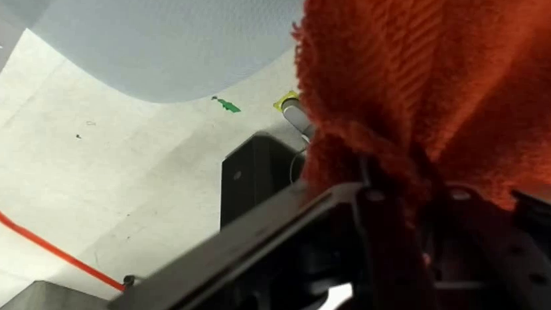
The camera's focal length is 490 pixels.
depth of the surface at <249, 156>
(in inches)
About 57.0 in.

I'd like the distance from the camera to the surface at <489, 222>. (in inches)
About 4.2 in.

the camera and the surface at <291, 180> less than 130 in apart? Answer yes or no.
Yes.

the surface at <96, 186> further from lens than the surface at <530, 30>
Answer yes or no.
Yes.

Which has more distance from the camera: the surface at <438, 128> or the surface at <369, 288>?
The surface at <438, 128>.

